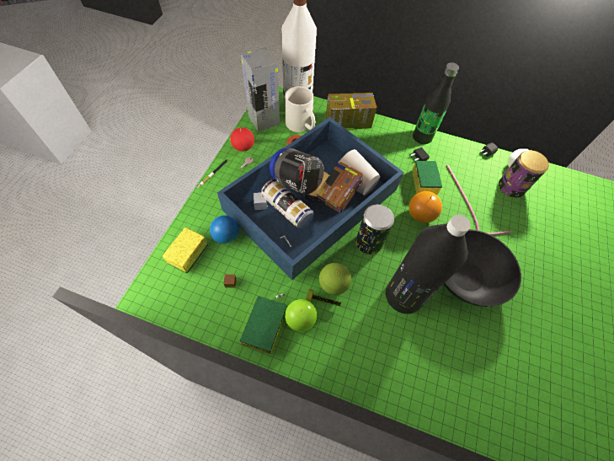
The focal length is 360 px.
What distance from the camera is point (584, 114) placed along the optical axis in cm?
119.1

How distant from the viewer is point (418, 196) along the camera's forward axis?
88.2 centimetres

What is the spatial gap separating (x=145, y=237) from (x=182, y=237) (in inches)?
39.31

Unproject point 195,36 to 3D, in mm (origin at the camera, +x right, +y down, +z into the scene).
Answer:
(-764, -1331, 2511)

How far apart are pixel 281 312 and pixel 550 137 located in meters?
1.19

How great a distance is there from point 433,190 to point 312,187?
0.34m

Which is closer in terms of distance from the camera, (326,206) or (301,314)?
(301,314)

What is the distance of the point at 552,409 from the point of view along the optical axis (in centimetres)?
70.9

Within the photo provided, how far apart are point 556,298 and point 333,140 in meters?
0.68

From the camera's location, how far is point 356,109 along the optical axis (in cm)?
101.5

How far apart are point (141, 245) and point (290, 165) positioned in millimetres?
1159

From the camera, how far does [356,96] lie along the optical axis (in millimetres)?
1039

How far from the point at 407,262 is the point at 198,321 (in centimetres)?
45.0

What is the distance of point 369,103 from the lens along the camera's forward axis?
1027mm

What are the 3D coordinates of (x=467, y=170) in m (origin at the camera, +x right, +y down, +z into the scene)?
(0.449, -0.168, 1.016)

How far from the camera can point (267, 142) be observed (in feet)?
3.41

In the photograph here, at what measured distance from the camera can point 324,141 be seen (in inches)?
41.05

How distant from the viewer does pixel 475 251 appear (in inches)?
34.08

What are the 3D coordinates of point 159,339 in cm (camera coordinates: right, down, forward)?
(-23.8, 17.6, 58.4)

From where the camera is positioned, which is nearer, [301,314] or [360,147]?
[301,314]
